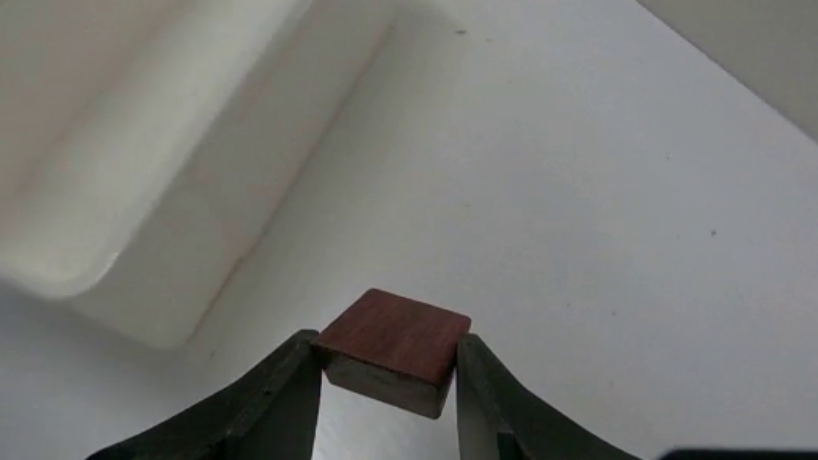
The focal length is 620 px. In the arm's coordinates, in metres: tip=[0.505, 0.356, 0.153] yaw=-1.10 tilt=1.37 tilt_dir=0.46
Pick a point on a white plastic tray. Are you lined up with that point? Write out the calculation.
White plastic tray: at (120, 87)
Going straight down, the gripper lands at: (386, 346)
Offset right in the image ≈ -0.156 m
Offset up in the image ≈ 0.197 m
Image right, in the arm's axes = (cos(yaw), sin(yaw)) = (cos(-1.10), sin(-1.10)) = (0.454, -0.891)
Image up, in the arm's axes = (-sin(yaw), cos(yaw)) = (0.891, 0.454)
Move = offset right · image right + offset up · image up = -0.156 · (0.454, -0.891) + 0.197 · (0.891, 0.454) = (0.105, 0.228) m
New position = tip + move = (0.505, 0.356) + (0.105, 0.228) = (0.610, 0.584) m
Distance to move = √(0.105² + 0.228²) = 0.251 m
Lined up (within 0.02 m)? 0.251 ≥ 0.02, so no
